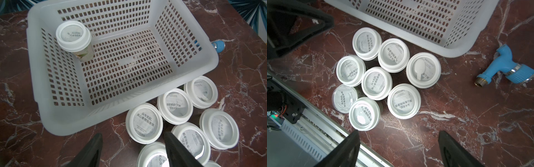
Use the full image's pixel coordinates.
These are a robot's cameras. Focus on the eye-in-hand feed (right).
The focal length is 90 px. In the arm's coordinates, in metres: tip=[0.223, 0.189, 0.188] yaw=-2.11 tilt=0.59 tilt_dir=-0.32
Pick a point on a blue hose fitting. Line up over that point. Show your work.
Blue hose fitting: at (505, 67)
Spot straight below the gripper: (405, 113)
Error right in the picture ≈ 0.225 m
Error up in the picture ≈ 0.095 m
Picture right, in the arm's axes = (cos(yaw), sin(yaw)) = (cos(-2.11), sin(-2.11)) = (-0.513, -0.858)
Picture up, in the arm's axes = (-sin(yaw), cos(yaw)) = (0.858, -0.513)
Move = error right × picture right + error up × picture up = 0.225 × (-0.513, -0.858) + 0.095 × (0.858, -0.513) = (-0.034, -0.242) m
New position = tip + move = (0.223, 0.189) + (-0.034, -0.242) = (0.189, -0.053) m
Distance to move = √((-0.034)² + (-0.242)²) = 0.244 m
Lined up before the move (within 0.02 m)? 0.244 ≥ 0.02, so no
